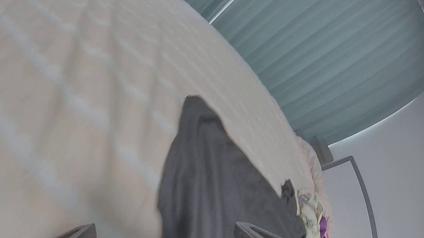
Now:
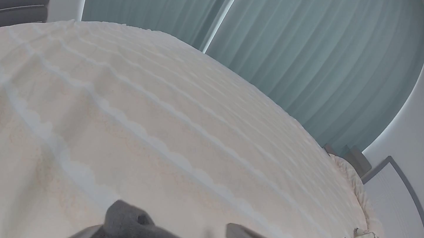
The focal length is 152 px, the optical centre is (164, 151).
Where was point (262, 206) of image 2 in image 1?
[235, 125]
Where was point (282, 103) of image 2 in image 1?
[268, 84]
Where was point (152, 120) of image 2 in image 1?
[188, 70]
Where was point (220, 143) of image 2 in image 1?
[218, 91]
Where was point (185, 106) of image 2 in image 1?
[201, 67]
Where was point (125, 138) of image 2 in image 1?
[179, 75]
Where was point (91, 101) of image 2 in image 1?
[160, 52]
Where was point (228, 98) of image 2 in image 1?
[225, 67]
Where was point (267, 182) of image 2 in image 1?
[240, 118]
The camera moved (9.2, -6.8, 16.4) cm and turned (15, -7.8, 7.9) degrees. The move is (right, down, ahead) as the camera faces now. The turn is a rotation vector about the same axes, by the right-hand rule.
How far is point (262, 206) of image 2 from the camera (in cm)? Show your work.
Same point in image 1: (235, 125)
Lens distortion: too large to triangulate
Depth by eye ≈ 15.7 cm
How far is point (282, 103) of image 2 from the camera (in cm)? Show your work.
Same point in image 1: (268, 84)
Lens distortion: too large to triangulate
Depth by eye ≈ 104.3 cm
